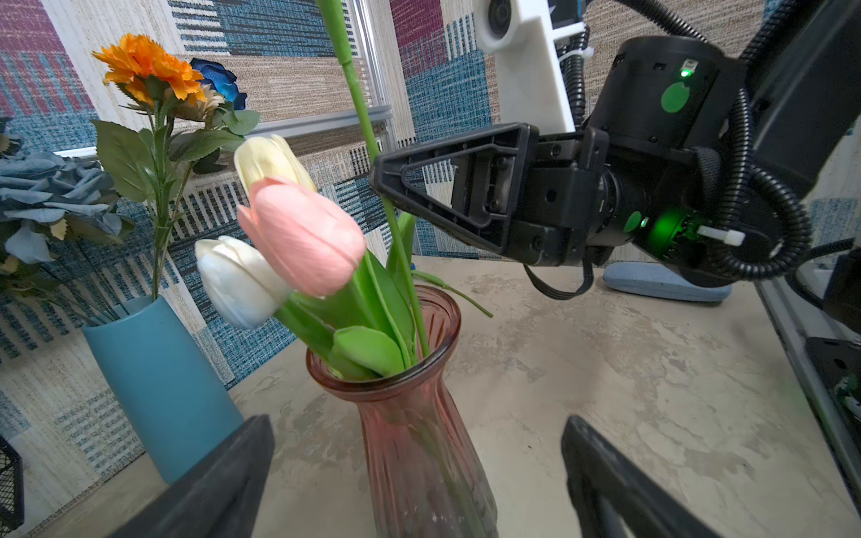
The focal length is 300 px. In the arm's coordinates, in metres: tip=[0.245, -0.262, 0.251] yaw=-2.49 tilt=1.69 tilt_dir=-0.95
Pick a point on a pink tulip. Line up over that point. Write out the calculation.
Pink tulip: at (306, 236)
Spot straight below the gripper: below the image
Error right in the image: about -0.022 m
Error up in the image: about 0.028 m
Image right, in the arm's axes = (cos(yaw), sin(yaw)) = (cos(-2.49), sin(-2.49)) = (-0.795, -0.606)
Image up, in the arm's axes = (-sin(yaw), cos(yaw)) = (0.606, -0.795)
Move = error right * image right + error up * image up = -0.022 * (-0.795, -0.606) + 0.028 * (0.606, -0.795) = (0.034, -0.009) m
Target = tip + move = (0.245, -0.262) + (0.034, -0.009) = (0.279, -0.271) m
Length of the move = sqrt(0.034^2 + (-0.009)^2) = 0.035 m
Already lined up (within 0.02 m)? 0.035 >= 0.02, so no
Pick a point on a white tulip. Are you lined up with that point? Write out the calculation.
White tulip: at (246, 290)
Spot straight below the gripper: below the image
Error right in the image: about -0.066 m
Error up in the image: about 0.053 m
Image right, in the arm's axes = (cos(yaw), sin(yaw)) = (cos(-2.49), sin(-2.49)) = (-0.795, -0.606)
Image up, in the arm's axes = (-sin(yaw), cos(yaw)) = (0.606, -0.795)
Move = error right * image right + error up * image up = -0.066 * (-0.795, -0.606) + 0.053 * (0.606, -0.795) = (0.085, -0.002) m
Target = tip + move = (0.245, -0.262) + (0.085, -0.002) = (0.330, -0.264) m
Length of the move = sqrt(0.085^2 + (-0.002)^2) = 0.085 m
Lined up (within 0.02 m)? 0.085 >= 0.02, so no
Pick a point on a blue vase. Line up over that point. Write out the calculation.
Blue vase: at (180, 410)
Spot straight below the gripper: below the image
Error right in the image: about -0.307 m
Error up in the image: about 0.209 m
Image right, in the arm's axes = (cos(yaw), sin(yaw)) = (cos(-2.49), sin(-2.49)) = (-0.795, -0.606)
Image up, in the arm's axes = (-sin(yaw), cos(yaw)) = (0.606, -0.795)
Move = error right * image right + error up * image up = -0.307 * (-0.795, -0.606) + 0.209 * (0.606, -0.795) = (0.371, 0.020) m
Target = tip + move = (0.245, -0.262) + (0.371, 0.020) = (0.616, -0.242) m
Length of the move = sqrt(0.371^2 + 0.020^2) = 0.372 m
Already lined up (within 0.02 m)? 0.372 >= 0.02, so no
